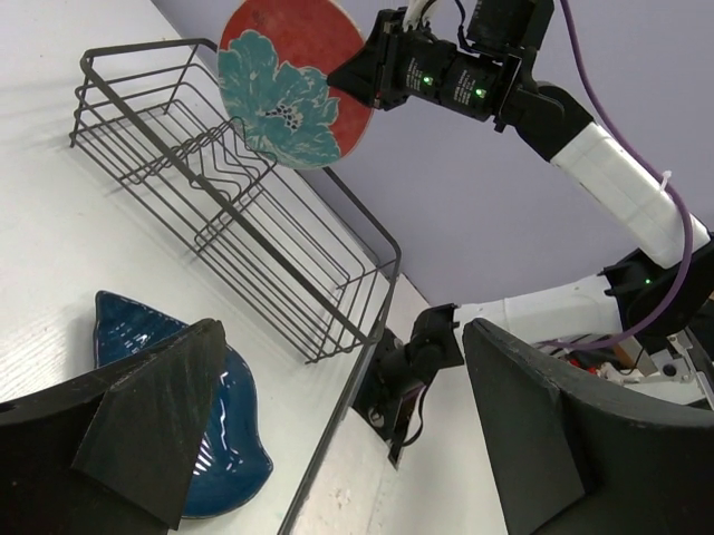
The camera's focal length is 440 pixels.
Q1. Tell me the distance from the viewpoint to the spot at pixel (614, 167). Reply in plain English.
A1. Its depth is about 43.5 cm.

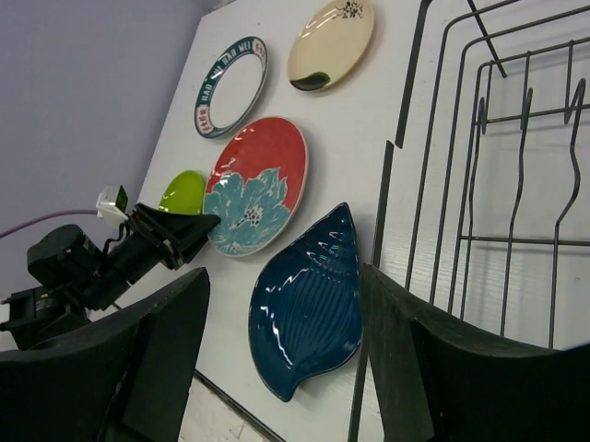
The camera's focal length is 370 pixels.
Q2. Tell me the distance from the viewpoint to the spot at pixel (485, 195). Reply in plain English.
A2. Its depth is about 33.1 cm.

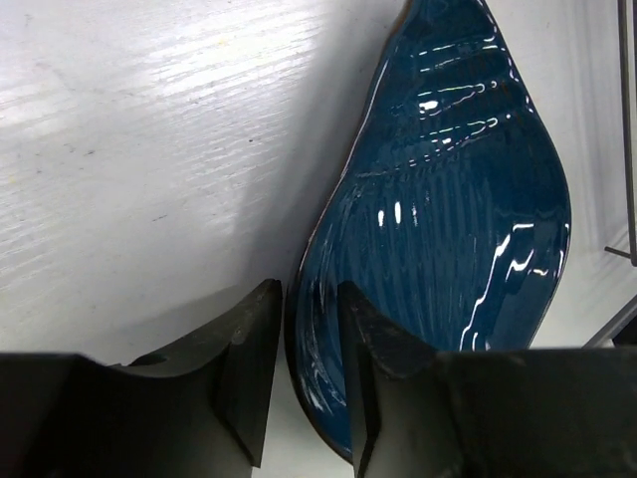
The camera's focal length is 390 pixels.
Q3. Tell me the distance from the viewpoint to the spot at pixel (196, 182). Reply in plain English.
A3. Its depth is about 12.8 cm.

